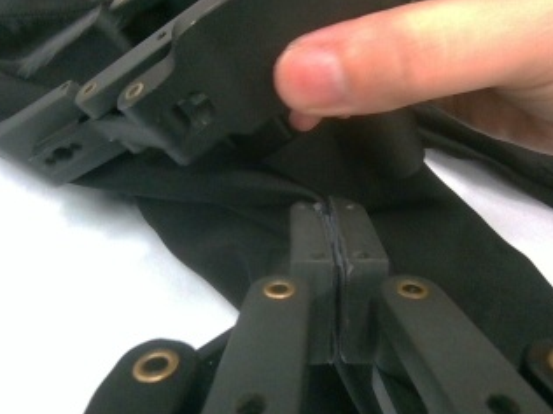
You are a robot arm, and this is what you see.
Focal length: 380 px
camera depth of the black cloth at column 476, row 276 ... 16.6 cm.
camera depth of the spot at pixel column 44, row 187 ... 15.3 cm.
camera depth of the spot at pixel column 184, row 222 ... 14.4 cm.
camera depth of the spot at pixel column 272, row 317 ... 6.5 cm.
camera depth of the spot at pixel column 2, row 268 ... 13.4 cm.
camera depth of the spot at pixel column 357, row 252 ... 8.1 cm.
